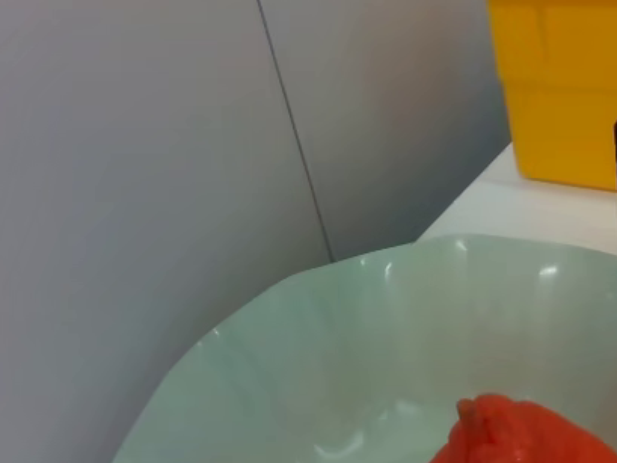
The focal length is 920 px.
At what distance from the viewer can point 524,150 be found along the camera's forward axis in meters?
0.464

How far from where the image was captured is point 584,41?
403 mm

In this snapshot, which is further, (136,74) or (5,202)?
(136,74)

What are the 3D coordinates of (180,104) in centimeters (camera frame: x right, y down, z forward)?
(-5.5, -5.4, 39.4)

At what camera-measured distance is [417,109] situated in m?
0.545

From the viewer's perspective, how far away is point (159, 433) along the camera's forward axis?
0.319 metres

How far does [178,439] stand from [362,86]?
0.245 m

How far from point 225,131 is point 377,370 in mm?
132

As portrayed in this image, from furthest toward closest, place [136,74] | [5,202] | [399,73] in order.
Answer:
[399,73] > [136,74] > [5,202]

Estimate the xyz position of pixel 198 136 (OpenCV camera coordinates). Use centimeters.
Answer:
(-4.9, -4.2, 40.6)

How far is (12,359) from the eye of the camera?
0.349m

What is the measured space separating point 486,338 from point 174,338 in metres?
0.144

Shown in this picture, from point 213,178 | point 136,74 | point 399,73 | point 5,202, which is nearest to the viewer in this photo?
point 5,202

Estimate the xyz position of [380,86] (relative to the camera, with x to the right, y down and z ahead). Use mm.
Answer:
(39, -79, 512)

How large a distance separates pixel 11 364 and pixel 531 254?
20.3cm

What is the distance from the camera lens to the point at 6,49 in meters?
0.323

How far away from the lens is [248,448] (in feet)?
1.104

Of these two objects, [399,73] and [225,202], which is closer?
[225,202]

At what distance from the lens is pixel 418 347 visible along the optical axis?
1.187ft

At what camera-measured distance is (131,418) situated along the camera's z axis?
0.405 m

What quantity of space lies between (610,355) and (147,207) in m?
0.192

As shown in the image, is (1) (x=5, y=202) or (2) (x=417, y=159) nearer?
(1) (x=5, y=202)

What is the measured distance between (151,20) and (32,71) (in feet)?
0.202
